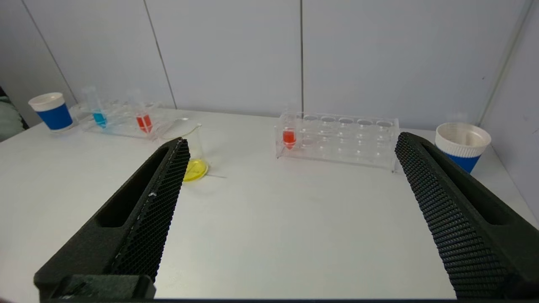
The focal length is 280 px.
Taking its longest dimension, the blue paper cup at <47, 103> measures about 10.9 centimeters.
